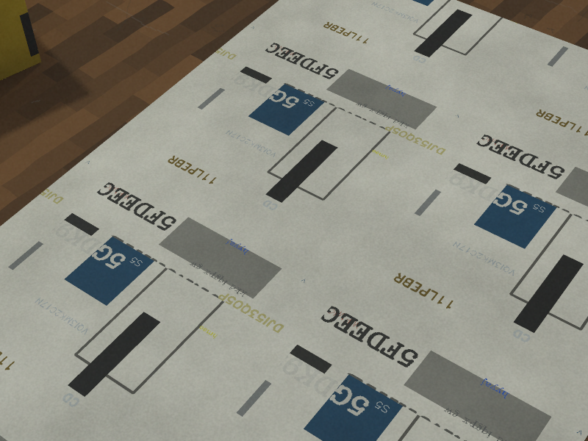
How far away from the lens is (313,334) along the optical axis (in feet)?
1.11

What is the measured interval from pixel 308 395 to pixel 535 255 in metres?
0.10

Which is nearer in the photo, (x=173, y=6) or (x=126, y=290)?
(x=126, y=290)

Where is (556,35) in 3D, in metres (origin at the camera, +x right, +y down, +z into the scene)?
(0.112, -0.079, 0.441)

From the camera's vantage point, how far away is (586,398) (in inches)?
12.52

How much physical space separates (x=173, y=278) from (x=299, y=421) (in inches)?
2.84

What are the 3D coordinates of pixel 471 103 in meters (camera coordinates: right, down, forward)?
(0.071, -0.047, 0.413)

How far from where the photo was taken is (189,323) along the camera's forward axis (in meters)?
0.34

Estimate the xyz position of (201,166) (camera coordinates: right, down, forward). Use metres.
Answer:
(-0.035, -0.021, 0.393)

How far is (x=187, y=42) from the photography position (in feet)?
1.47

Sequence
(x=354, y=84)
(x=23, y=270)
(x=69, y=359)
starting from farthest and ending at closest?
(x=354, y=84) → (x=23, y=270) → (x=69, y=359)

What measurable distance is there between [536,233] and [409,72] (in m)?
0.10

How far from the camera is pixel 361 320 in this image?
34.1 centimetres

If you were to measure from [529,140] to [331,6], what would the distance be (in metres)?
0.12

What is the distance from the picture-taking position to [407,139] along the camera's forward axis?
400 millimetres

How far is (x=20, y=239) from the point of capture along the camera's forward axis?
1.217 ft

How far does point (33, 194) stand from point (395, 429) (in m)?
0.17

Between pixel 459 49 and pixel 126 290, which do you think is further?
pixel 459 49

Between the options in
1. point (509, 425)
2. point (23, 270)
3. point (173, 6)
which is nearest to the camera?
point (509, 425)

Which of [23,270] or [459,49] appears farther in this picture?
[459,49]

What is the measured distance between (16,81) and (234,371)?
17.6cm

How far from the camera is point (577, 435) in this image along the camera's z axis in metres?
0.31

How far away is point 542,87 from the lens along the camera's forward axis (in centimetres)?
41.8
